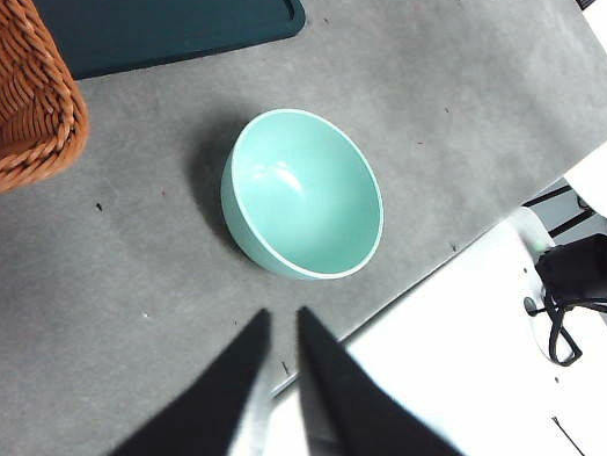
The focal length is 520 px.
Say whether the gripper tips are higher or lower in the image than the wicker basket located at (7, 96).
Lower
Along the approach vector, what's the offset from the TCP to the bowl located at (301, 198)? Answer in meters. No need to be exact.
0.28 m
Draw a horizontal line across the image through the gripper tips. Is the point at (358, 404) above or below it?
Below
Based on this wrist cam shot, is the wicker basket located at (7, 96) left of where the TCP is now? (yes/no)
Yes
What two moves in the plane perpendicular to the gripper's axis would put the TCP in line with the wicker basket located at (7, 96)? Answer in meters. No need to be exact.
0.15 m left, then 0.02 m up
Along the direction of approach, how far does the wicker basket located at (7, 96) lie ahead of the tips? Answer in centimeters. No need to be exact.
18 cm
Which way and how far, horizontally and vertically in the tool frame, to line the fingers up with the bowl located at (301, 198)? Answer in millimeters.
12 mm right, then 74 mm down
